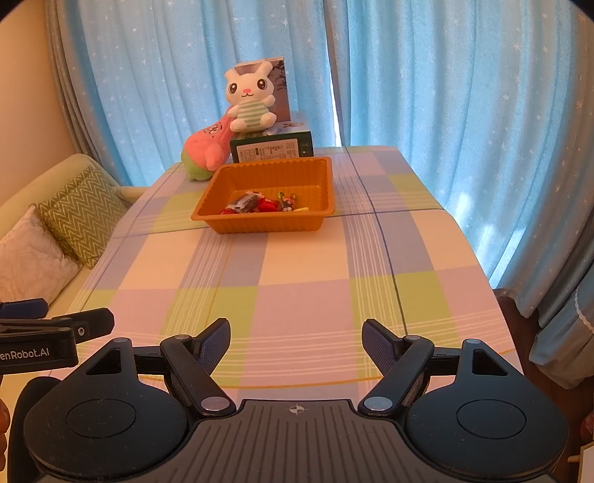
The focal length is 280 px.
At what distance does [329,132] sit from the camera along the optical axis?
0.861 m

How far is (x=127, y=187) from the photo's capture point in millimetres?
1243

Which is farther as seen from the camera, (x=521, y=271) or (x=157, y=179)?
(x=521, y=271)

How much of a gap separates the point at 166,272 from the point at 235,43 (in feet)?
2.697

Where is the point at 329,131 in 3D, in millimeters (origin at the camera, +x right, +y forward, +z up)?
(105, 858, 418)

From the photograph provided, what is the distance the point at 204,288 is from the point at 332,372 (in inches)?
10.07

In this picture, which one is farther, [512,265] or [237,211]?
[512,265]

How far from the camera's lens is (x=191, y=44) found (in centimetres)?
74.6

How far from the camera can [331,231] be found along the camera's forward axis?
52.9 cm

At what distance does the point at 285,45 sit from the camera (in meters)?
0.730

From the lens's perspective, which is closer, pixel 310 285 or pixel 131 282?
pixel 310 285

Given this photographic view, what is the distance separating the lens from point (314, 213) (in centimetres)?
47.5

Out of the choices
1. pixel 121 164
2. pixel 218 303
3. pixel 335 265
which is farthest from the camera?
pixel 121 164

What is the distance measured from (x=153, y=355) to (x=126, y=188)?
1.496 meters

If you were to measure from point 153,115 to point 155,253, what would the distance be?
0.894m

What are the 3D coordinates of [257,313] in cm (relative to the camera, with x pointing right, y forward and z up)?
(-5.9, 40.5, -8.3)

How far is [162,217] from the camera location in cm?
63.4

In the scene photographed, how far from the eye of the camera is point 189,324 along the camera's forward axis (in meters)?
0.397

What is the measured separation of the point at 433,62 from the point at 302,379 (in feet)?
3.015

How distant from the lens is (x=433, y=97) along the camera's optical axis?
0.714 meters

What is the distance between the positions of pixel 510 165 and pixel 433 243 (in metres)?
0.619

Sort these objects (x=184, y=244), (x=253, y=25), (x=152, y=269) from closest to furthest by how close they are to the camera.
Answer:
1. (x=152, y=269)
2. (x=184, y=244)
3. (x=253, y=25)

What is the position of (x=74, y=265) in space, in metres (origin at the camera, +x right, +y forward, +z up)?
(-1.040, 0.989, -0.041)
